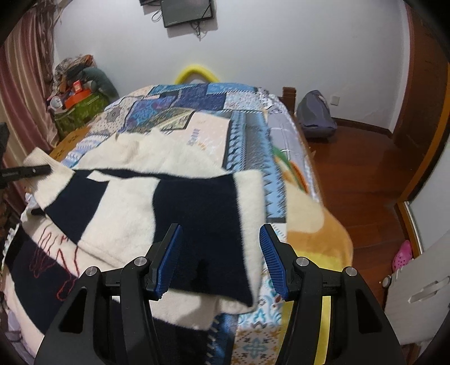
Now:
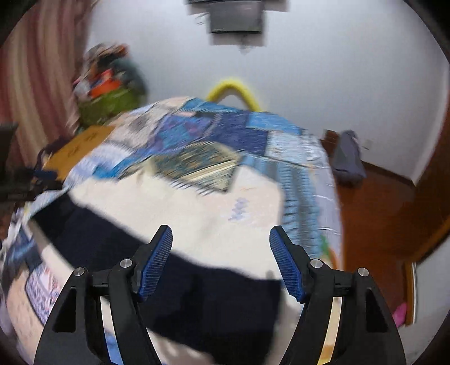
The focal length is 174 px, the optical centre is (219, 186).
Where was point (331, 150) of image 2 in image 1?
[291, 104]
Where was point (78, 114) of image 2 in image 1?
[56, 129]
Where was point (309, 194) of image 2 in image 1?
[263, 125]
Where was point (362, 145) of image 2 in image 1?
[329, 103]
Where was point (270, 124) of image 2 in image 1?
[227, 88]
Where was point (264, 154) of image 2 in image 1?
[222, 109]
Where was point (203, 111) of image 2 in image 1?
[167, 92]
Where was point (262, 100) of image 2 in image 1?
[222, 76]
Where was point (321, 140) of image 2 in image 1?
[279, 97]
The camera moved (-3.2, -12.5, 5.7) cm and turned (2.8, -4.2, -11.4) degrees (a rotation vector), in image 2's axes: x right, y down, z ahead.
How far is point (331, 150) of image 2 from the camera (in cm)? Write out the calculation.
Match in image 1: (291, 104)
Lens distortion: too large to triangulate
Estimated depth: about 70.3 cm
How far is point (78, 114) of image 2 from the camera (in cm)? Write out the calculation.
Match in image 1: (56, 129)
Lens distortion: too large to triangulate
Estimated depth: about 128.9 cm
